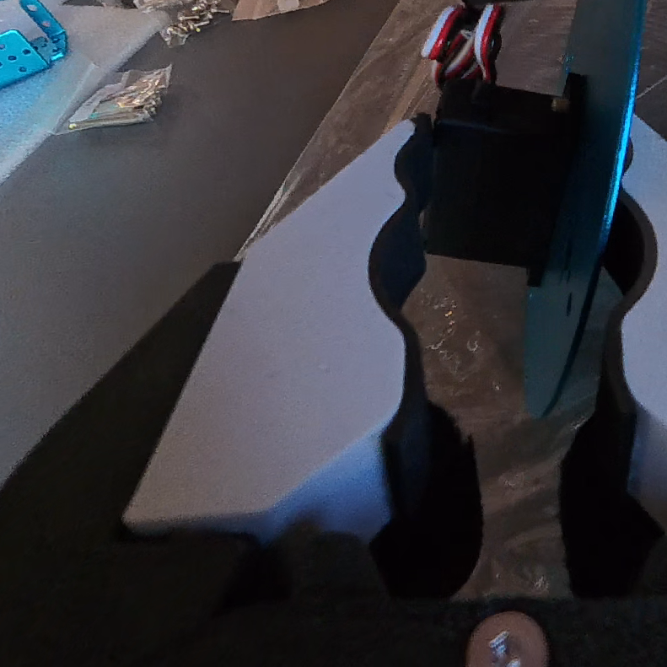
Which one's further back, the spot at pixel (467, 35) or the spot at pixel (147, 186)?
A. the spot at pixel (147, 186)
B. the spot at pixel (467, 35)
A.
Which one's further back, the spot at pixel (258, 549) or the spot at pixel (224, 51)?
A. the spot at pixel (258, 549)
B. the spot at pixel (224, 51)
B.
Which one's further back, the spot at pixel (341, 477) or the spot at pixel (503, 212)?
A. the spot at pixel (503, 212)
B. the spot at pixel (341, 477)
A.
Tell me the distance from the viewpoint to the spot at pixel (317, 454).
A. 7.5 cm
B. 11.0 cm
A.
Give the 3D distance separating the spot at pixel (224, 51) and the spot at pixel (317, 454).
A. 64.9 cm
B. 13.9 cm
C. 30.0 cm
C.
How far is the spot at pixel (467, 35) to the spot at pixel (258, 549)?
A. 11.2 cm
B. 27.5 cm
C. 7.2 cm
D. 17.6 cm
A.
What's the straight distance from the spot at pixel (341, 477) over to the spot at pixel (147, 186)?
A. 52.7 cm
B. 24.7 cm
B.
